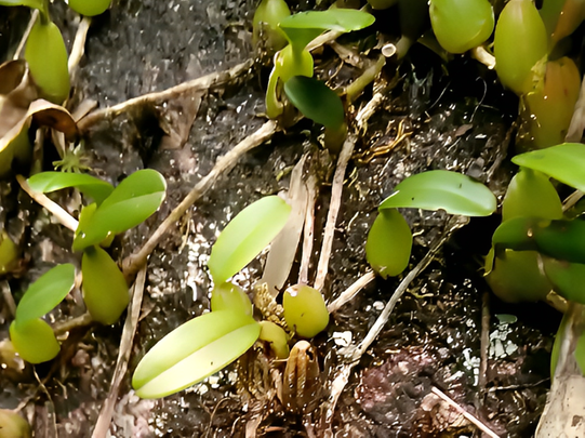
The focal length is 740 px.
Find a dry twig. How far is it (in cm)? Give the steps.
Position in the image: (196, 194)
Opposite edges: (124, 274), (271, 120)
Size in the image = √((271 - 124)² + (274 - 120)²) = 213 px
Physical size ≈ 4.3 cm
Depth = focal length · physical size / size in the image = 740 · 4.3 / 213 = 14.9 cm
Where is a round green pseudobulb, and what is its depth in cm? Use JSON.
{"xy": [519, 44], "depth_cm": 12.9}
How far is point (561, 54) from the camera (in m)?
0.133
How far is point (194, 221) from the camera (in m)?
0.148
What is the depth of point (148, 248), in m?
0.146
